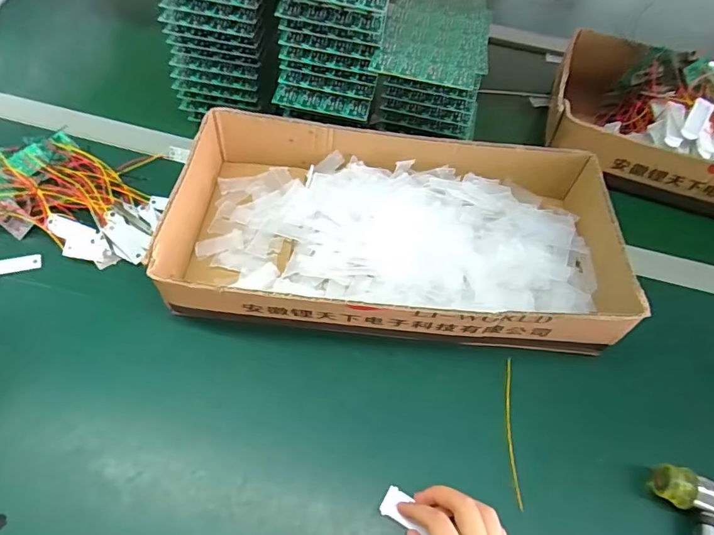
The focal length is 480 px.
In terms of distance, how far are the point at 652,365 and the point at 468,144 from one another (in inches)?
12.33

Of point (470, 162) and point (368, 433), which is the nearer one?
point (368, 433)

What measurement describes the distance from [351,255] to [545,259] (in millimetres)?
197

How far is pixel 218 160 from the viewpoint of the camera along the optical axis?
546 mm

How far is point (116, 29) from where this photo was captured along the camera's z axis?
99.0 cm

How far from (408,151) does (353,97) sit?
0.084 m

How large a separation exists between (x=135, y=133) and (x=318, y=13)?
1.505 ft

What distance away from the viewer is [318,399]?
430mm

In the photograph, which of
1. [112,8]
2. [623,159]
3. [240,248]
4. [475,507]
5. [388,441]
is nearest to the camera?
[475,507]

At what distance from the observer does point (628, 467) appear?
440mm

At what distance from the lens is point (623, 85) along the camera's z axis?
2.113 feet

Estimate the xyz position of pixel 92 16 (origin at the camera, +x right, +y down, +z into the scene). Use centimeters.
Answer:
(-50.9, -48.3, 92.7)

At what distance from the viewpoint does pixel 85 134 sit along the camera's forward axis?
2.298 ft

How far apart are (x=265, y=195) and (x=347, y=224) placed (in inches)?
3.91

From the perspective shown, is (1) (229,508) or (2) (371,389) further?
(2) (371,389)

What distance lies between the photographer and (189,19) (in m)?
0.519

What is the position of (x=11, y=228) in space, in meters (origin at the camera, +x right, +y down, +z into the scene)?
(-0.348, -0.040, 0.487)

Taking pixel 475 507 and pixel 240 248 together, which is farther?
pixel 240 248

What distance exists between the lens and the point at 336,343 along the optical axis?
1.507 feet

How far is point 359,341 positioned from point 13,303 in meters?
0.333

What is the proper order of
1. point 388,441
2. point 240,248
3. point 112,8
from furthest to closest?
point 112,8, point 240,248, point 388,441

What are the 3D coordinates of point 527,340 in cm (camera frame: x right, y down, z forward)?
(15.6, 6.7, 44.4)

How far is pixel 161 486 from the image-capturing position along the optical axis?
0.370 m
